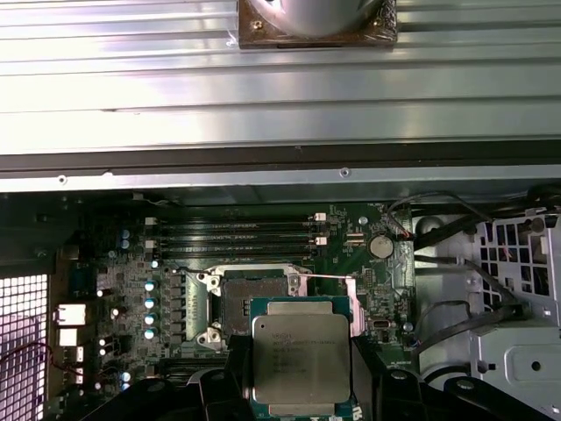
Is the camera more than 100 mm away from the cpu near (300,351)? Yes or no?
Yes

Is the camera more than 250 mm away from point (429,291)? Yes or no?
Yes

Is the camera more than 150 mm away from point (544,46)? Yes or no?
Yes

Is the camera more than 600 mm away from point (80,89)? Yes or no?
No

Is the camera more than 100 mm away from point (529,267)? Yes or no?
Yes

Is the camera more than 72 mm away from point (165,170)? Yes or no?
Yes

